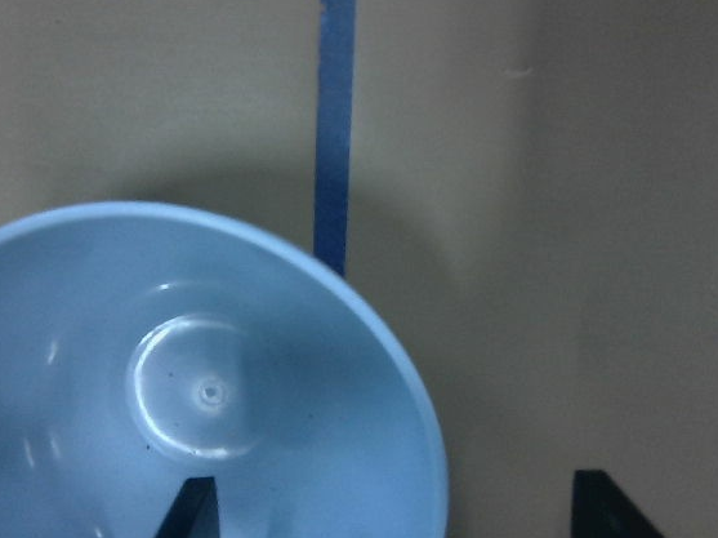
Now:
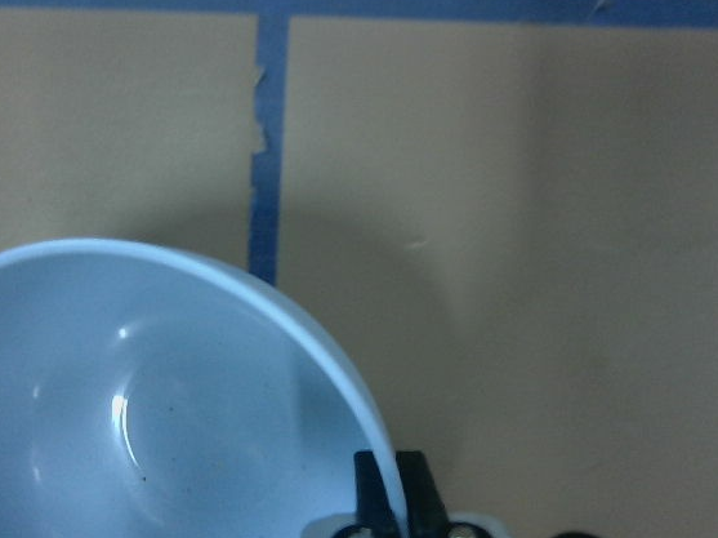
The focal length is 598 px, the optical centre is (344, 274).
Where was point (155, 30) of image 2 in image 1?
out of view
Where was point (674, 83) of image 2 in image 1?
out of view
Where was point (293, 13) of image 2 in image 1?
out of view
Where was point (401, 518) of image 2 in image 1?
on the gripper
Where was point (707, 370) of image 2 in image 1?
out of view
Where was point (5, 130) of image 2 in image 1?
out of view
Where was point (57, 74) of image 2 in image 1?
out of view
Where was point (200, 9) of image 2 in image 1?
out of view
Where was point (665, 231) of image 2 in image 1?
out of view
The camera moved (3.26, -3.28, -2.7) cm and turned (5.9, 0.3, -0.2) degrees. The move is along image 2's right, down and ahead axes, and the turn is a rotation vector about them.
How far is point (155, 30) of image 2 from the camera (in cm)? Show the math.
Match in image 1: out of view, so can't triangulate
Depth ≈ 19.0 cm
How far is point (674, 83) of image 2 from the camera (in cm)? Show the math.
Match in image 1: out of view, so can't triangulate
Depth ≈ 18.9 cm
